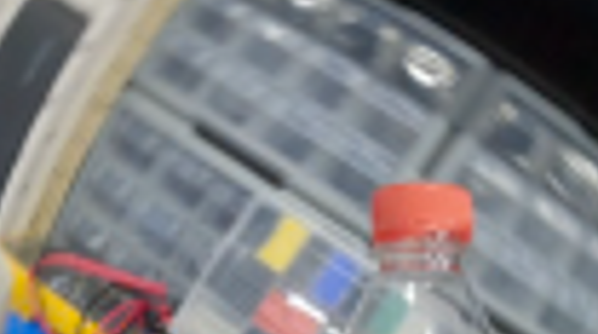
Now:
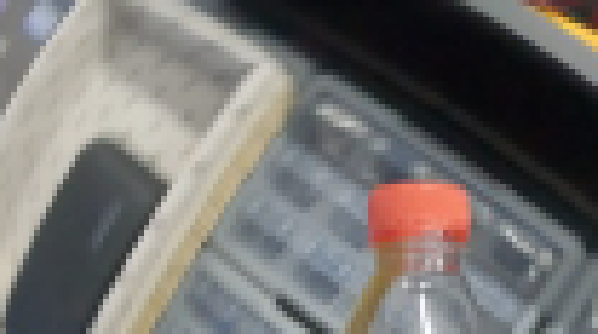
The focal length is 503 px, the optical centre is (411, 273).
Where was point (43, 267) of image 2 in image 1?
out of view
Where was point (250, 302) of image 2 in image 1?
[168, 131]
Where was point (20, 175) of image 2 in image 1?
out of view
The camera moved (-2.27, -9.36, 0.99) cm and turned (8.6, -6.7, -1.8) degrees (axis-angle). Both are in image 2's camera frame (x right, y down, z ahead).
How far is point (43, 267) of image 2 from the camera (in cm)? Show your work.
Match in image 1: out of view, so can't triangulate
Estimated depth ≈ 34.0 cm
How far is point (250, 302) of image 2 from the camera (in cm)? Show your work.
Match in image 1: (168, 131)
Lens distortion: too large to triangulate
Estimated depth ≈ 42.3 cm
